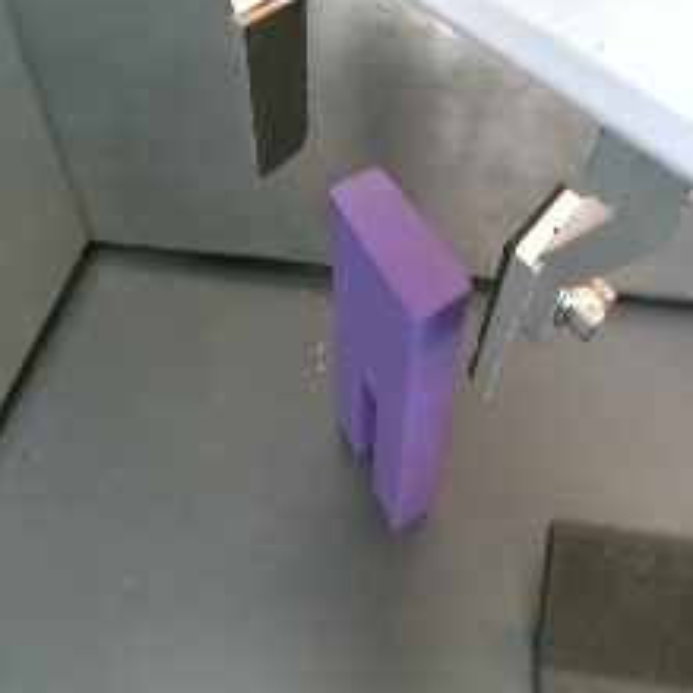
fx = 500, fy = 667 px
The spot at (492, 216) closer than 600 mm to the lens?
(1) No
(2) Yes
(2)

The spot at (143, 283) closer than 700 mm to the lens?
(1) Yes
(2) No
(1)

The spot at (590, 245) closer than 200 mm to the lens?
(1) No
(2) Yes
(2)

The spot at (634, 688) closer than 80 mm to the lens?
(1) Yes
(2) No
(2)

The spot at (261, 45) closer than 60 mm to the lens?
(1) Yes
(2) No
(2)

The spot at (333, 612) closer than 100 mm to the lens?
(1) No
(2) Yes
(1)

